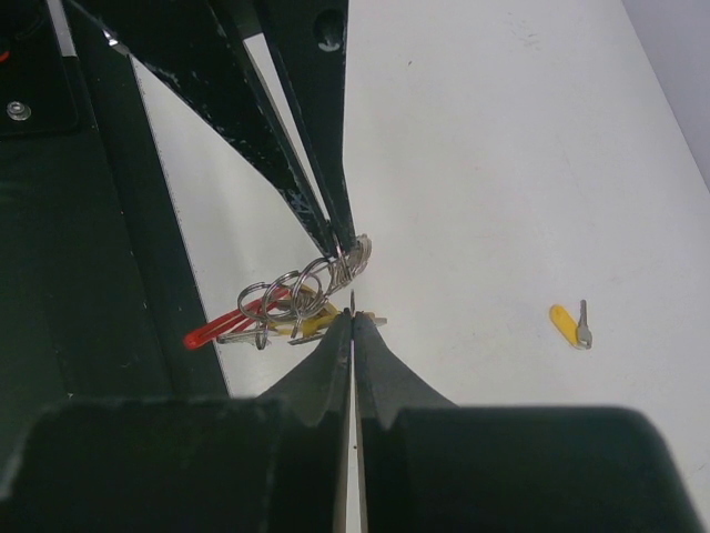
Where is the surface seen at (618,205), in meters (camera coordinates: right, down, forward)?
(0.324, -0.082, 0.530)

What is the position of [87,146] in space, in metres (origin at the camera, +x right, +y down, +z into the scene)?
(-0.201, -0.094, 0.320)

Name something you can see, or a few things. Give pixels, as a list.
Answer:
- keys [313,321]

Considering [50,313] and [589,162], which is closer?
[50,313]

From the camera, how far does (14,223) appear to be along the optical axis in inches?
11.46

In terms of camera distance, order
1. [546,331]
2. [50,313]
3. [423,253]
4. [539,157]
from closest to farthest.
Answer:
[50,313]
[423,253]
[546,331]
[539,157]

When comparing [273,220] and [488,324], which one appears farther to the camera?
[488,324]

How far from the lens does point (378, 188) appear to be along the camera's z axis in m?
0.408

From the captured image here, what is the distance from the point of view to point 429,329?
15.45 inches

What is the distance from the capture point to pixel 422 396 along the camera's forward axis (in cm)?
8.1

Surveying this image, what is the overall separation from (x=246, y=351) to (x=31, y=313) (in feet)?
0.468

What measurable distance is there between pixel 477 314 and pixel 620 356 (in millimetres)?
190

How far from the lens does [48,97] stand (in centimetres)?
31.6

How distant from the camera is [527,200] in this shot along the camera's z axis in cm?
47.5

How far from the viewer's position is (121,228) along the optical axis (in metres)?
0.316

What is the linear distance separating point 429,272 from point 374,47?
0.244m

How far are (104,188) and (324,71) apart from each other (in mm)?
280

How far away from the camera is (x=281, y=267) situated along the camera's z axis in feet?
1.166
